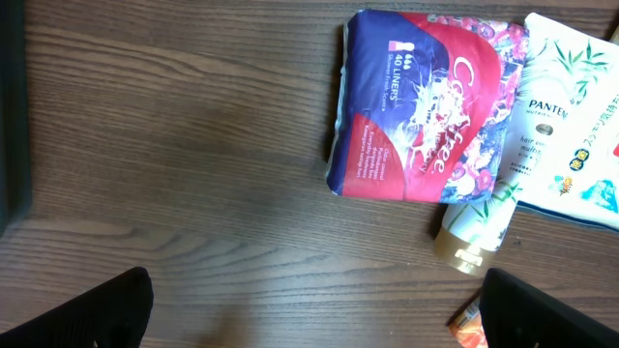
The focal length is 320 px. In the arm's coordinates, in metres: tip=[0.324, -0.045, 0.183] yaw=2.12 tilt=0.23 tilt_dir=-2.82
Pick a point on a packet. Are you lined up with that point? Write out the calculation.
Packet: pixel (432, 68)
Spot straight below the gripper: (298, 162)
Error right in the picture ≈ 0.088 m
Error up in the picture ≈ 0.076 m
Picture right, in the arm's axes = (cos(yaw), sin(yaw)) = (cos(2.12), sin(2.12)) = (-0.522, 0.853)
Picture up, in the arm's axes = (-sin(yaw), cos(yaw)) = (-0.853, -0.522)
Move = error right · picture right + error up · picture up = 0.088 · (-0.522, 0.853) + 0.076 · (-0.853, -0.522) = (-0.111, 0.035) m
Target = tip + move = (0.324, -0.045) + (-0.111, 0.035) = (0.213, -0.010) m
Length of the move = √((-0.111)² + 0.035²) = 0.116 m
Lined up (within 0.02 m)? 0.116 ≥ 0.02, so no
